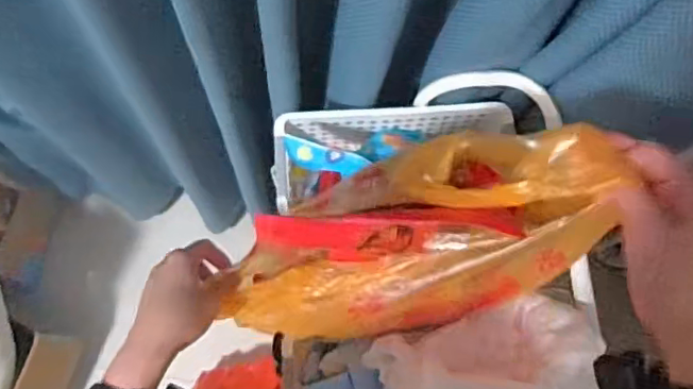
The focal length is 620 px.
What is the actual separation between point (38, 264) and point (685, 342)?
125.5cm

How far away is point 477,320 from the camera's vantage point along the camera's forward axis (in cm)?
63.3

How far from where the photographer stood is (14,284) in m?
1.263

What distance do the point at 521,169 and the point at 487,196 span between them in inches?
1.11

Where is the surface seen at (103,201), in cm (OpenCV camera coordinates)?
(-53.4, 1.5, 135.8)

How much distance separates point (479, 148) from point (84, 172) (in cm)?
108.1

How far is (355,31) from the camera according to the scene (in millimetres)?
644

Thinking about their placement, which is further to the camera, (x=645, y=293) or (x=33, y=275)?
(x=33, y=275)

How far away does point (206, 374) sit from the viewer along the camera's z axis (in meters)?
1.260

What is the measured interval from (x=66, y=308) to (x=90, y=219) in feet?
0.666

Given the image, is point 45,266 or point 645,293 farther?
point 45,266

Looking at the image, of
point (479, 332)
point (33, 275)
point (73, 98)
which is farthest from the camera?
point (33, 275)

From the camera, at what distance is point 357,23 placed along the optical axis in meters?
0.634

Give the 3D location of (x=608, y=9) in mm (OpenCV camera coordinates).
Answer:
(228, -161, 537)

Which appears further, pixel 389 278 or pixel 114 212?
pixel 114 212

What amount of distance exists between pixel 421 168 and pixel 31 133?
98.6cm

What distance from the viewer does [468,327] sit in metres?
0.632

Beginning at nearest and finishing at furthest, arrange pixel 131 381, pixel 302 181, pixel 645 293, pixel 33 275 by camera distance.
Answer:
pixel 645 293
pixel 131 381
pixel 302 181
pixel 33 275

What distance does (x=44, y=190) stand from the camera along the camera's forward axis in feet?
4.125

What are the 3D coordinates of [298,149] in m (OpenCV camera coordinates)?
(-0.051, -0.048, 0.657)

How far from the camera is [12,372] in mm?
1098

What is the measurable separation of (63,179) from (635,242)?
46.59 inches

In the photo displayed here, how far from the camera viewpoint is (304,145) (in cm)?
65.7
